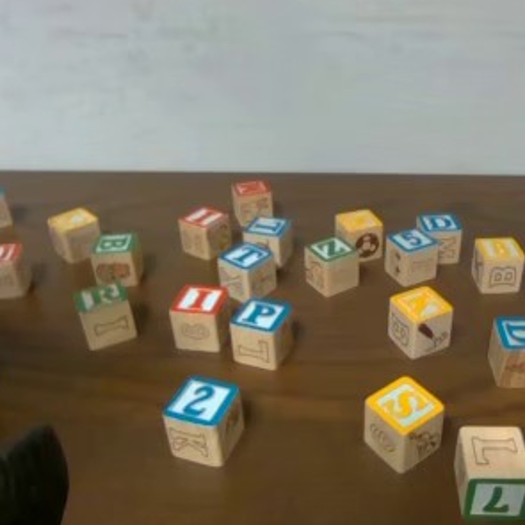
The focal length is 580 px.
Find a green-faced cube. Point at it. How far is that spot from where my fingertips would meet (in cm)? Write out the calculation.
Where the fingertips would meet: pixel (349, 474), depth ~ 9.5 cm
Green-faced cube: pixel (495, 472), depth ~ 25.3 cm
Forward = object depth - fingertip depth = 25.3 - 9.5 = 15.8 cm
Right of the fingertips ~ 6.4 cm
Down from the fingertips ~ 5.7 cm
Straight-line distance = sqrt(forward**2 + right**2 + down**2) = sqrt(15.8**2 + 6.4**2 + 5.7**2) = 18.0 cm
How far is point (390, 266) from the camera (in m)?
0.438
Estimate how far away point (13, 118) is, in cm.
59.2
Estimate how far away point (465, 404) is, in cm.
32.9
